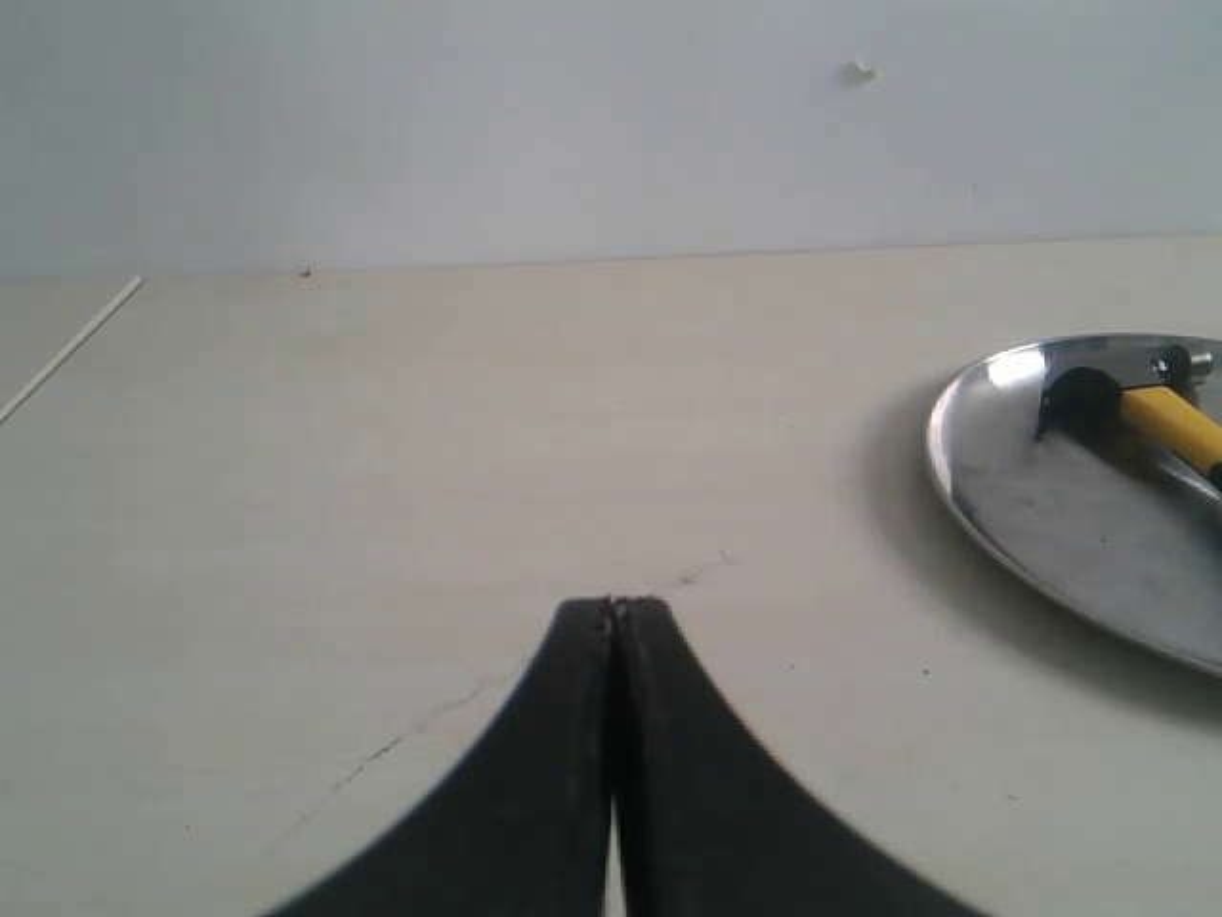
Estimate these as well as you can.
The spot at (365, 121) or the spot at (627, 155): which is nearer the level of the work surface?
spot at (627, 155)

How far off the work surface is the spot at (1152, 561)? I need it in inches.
0.0

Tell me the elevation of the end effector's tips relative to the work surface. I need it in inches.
7.2

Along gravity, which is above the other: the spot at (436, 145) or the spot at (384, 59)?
spot at (384, 59)

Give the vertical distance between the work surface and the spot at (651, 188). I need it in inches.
2.1

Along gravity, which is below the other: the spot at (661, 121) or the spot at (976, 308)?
spot at (976, 308)

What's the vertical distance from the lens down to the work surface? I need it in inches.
10.7

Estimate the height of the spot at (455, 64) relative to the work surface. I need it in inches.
5.6

